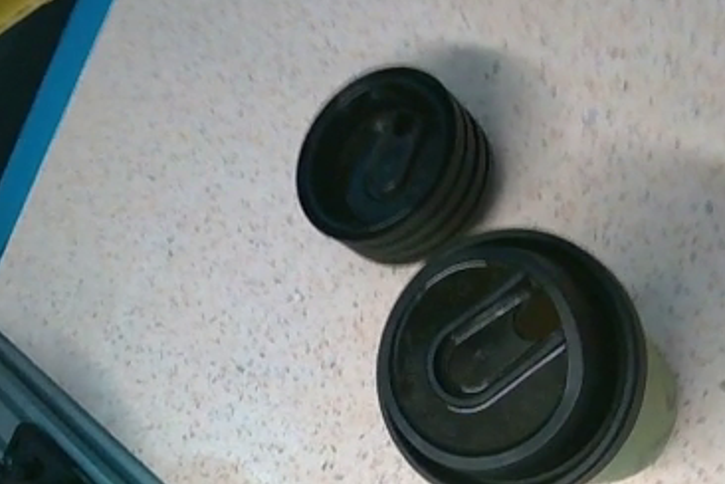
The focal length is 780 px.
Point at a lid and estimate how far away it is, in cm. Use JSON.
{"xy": [512, 352], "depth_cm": 23.3}
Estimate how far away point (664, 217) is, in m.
0.334
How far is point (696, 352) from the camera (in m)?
0.313
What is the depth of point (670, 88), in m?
0.346
